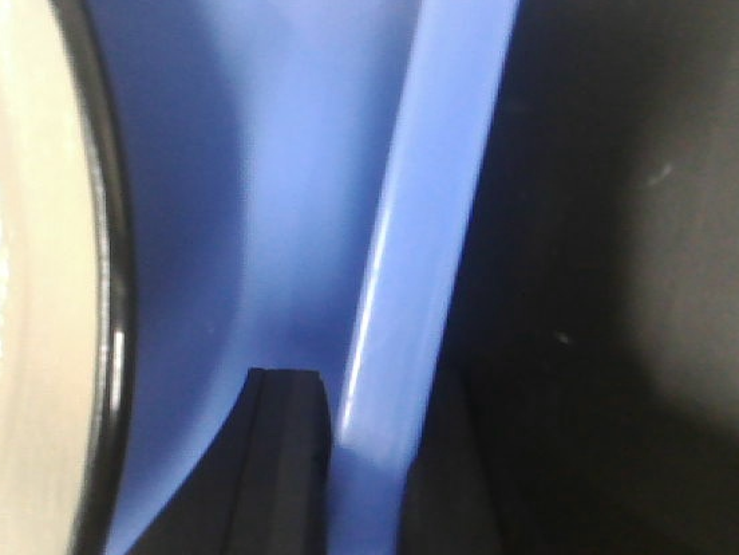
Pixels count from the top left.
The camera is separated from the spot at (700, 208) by 105 millimetres.
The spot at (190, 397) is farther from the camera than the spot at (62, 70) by 45 millimetres.
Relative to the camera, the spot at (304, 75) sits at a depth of 132 millimetres.
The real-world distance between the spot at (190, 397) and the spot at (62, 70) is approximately 70 millimetres.
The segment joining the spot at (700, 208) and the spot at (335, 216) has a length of 66 millimetres.
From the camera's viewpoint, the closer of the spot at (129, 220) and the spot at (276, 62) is the spot at (129, 220).
